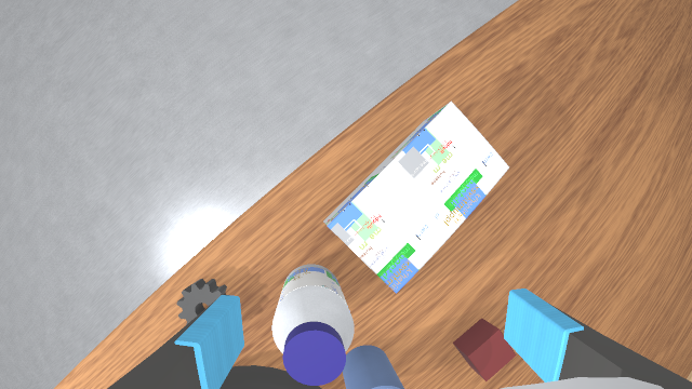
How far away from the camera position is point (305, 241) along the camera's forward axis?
28.8 centimetres

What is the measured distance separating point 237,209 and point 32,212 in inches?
28.98

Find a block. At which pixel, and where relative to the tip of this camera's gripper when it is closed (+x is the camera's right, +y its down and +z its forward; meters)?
(484, 349), offset (0.108, 0.091, 0.159)

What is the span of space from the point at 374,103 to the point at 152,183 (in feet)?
2.17

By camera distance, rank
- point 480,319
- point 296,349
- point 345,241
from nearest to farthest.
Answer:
point 296,349 < point 345,241 < point 480,319

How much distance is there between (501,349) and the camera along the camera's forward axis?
0.875 ft

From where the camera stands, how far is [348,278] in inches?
11.46

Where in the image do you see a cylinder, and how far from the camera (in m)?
[370, 370], 0.240 m

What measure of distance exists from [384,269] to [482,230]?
0.415ft

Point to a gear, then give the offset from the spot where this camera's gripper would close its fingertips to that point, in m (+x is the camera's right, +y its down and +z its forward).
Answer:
(199,296), offset (-0.126, 0.040, 0.151)

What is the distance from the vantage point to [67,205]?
0.85 m

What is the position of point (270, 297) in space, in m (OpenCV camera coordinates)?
(-0.063, 0.087, 0.284)

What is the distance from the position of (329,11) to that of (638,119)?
0.87 meters

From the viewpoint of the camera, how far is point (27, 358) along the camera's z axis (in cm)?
80.5

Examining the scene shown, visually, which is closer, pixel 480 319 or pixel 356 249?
pixel 356 249

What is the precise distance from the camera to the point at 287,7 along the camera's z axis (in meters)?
0.94

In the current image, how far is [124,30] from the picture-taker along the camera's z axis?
885 mm

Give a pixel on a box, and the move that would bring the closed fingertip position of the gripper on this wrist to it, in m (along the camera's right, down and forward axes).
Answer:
[417,196], offset (0.038, -0.040, 0.126)

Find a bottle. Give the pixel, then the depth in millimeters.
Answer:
(311,318), 173 millimeters

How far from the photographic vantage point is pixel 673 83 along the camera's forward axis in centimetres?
34.9

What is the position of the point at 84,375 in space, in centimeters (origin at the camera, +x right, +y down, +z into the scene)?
(-26.8, 18.6, 25.9)

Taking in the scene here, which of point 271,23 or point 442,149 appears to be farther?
point 271,23
